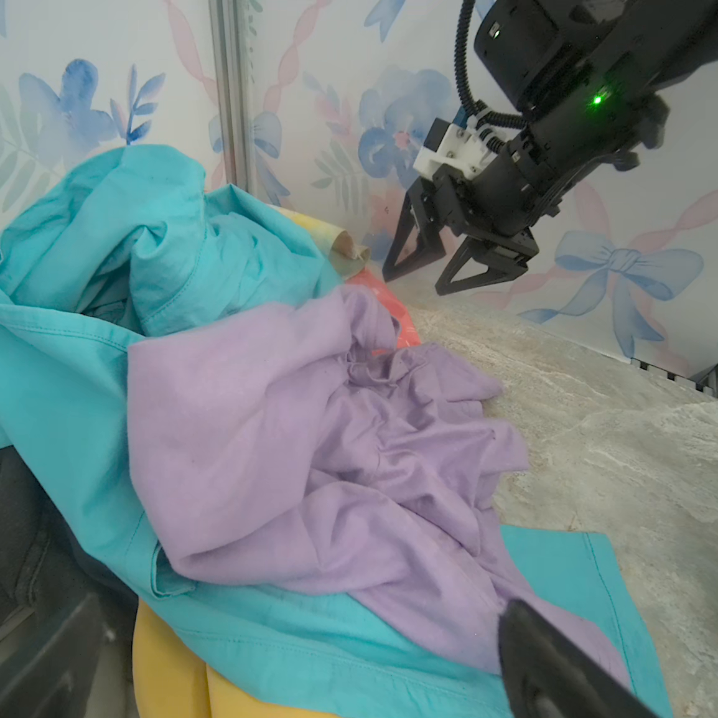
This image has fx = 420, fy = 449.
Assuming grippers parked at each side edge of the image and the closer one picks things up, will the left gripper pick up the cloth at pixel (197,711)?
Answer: Yes
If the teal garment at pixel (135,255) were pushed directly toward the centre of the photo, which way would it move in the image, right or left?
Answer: Right
